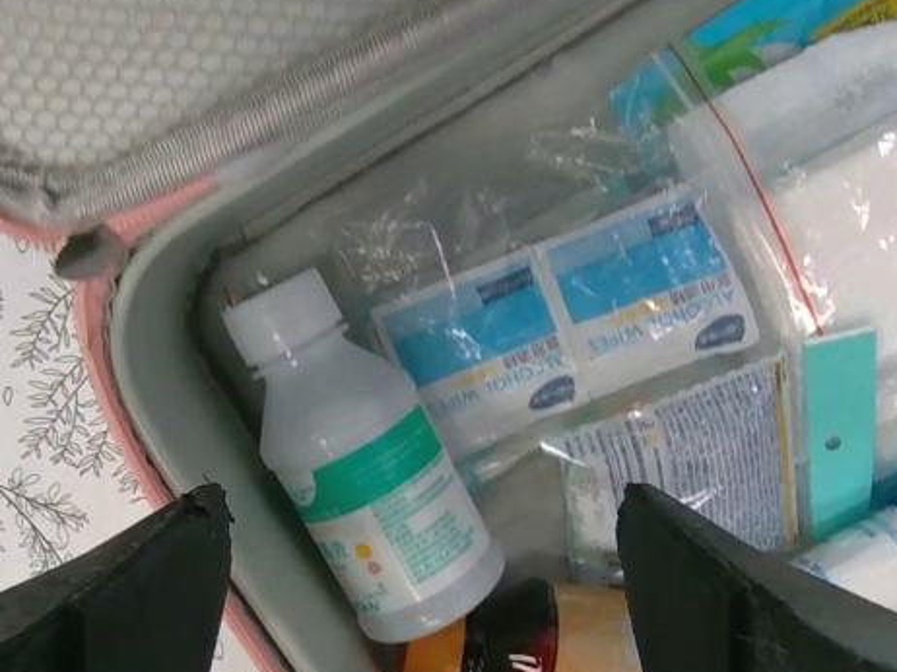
my fingertips and the medicine kit at (754, 197): how far apart? Measure in cm.

About 13.4 centimetres from the medicine kit at (754, 197).

How far to the side of the end effector does the orange cap at (433, 657) lie? Measure in cm.

Approximately 0.3 centimetres to the right.

Along the gripper's axis, how far is the bottle at (354, 453) ahead of the jaws? Measure in cm.

About 4.4 centimetres, forward only.

How far do the fingertips need to slide left or right to match up with the bottle at (354, 453)? Measure in cm.

Roughly 1.8 centimetres to the left for the bottle at (354, 453).

